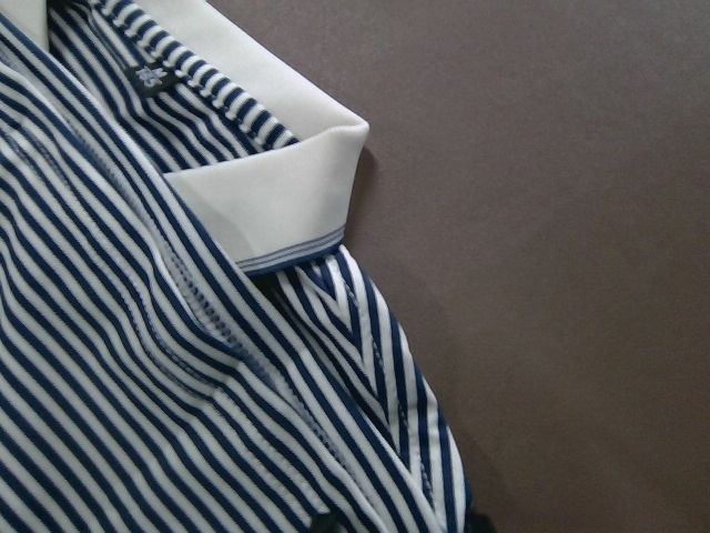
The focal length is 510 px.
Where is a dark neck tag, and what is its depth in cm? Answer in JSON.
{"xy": [151, 78], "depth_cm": 18.2}
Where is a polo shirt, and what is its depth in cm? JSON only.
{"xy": [211, 372], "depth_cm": 16.0}
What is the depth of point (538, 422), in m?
0.16
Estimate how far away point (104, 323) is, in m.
0.17
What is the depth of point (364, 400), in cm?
15.6
